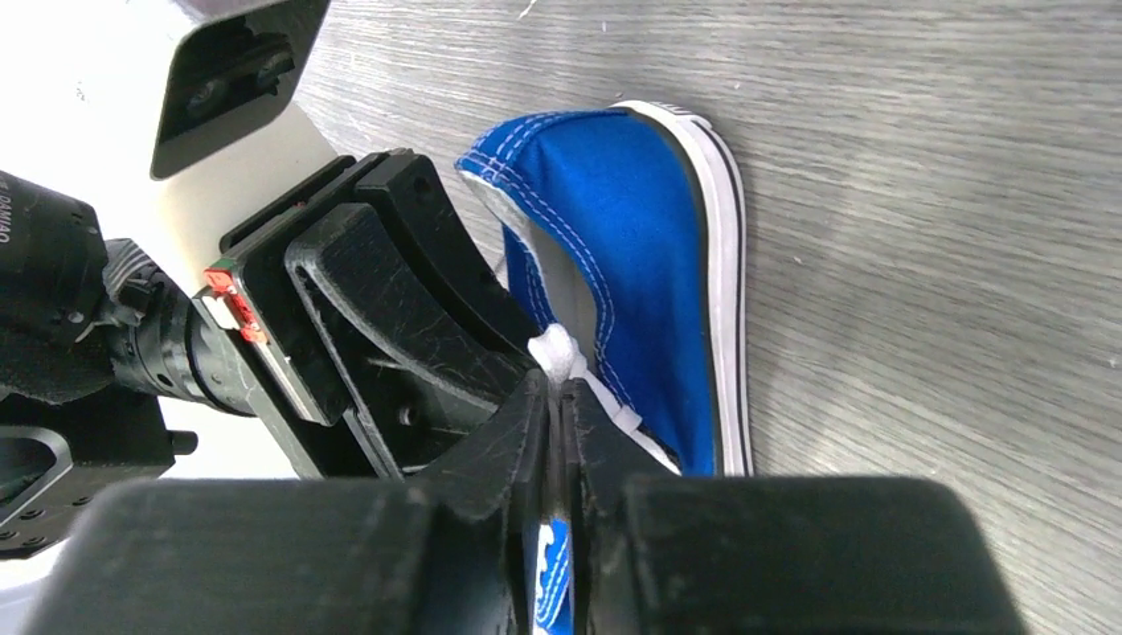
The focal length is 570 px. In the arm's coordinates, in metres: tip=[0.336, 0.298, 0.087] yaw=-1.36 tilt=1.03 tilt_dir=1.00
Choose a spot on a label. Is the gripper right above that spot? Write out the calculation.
Label: pixel (13, 211)
Going straight down, the gripper lands at: (647, 357)
Offset right in the image ≈ -0.096 m
Offset up in the image ≈ 0.044 m
Image right, in the arm's axes = (cos(yaw), sin(yaw)) = (cos(-1.36), sin(-1.36)) = (0.209, -0.978)
Image up, in the arm's axes = (-sin(yaw), cos(yaw)) = (0.978, 0.209)
Move = offset right × image right + offset up × image up = -0.096 × (0.209, -0.978) + 0.044 × (0.978, 0.209) = (0.023, 0.103) m
New position = tip + move = (0.336, 0.298) + (0.023, 0.103) = (0.359, 0.401) m
Length of the move = √(0.023² + 0.103²) = 0.106 m
Lined up (within 0.02 m)? 0.106 ≥ 0.02, so no
